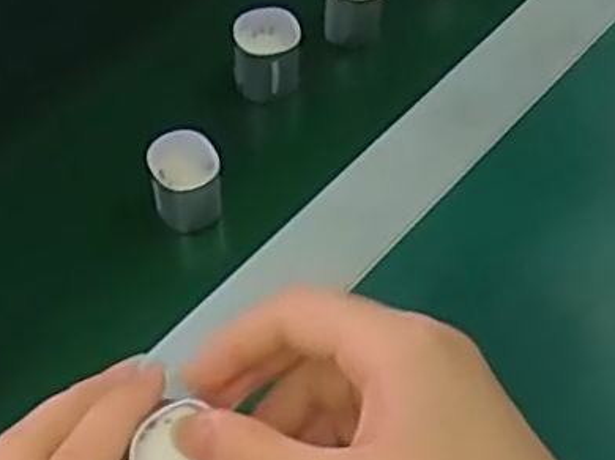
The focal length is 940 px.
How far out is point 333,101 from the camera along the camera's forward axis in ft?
1.622

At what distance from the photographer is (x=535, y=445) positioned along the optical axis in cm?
24.7

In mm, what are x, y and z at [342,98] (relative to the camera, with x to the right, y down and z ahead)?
(19, -69, 494)

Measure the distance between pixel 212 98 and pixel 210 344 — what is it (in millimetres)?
258

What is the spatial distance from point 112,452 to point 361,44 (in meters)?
0.296

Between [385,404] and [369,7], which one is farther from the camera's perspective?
[369,7]

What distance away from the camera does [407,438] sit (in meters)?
0.227

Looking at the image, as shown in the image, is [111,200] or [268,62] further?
[111,200]

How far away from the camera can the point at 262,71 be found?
1.445 feet

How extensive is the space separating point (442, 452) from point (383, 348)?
0.029m

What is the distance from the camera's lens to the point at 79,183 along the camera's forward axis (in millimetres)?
495

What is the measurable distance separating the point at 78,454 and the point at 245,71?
0.247m

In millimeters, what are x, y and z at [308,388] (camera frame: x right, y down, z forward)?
(0, 48, 286)

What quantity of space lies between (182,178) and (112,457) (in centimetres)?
17.6

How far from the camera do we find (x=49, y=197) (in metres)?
0.493

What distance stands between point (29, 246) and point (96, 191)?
0.045 m

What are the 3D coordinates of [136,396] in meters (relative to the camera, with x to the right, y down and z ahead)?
(-0.046, 0.045, 0.255)

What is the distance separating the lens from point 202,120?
50.2cm

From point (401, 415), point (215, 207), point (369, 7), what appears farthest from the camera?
point (369, 7)

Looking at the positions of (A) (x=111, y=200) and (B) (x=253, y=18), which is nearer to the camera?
(B) (x=253, y=18)

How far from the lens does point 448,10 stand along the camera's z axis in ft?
1.735

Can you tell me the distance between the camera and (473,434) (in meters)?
0.232

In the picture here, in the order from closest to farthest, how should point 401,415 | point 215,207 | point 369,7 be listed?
point 401,415 < point 215,207 < point 369,7
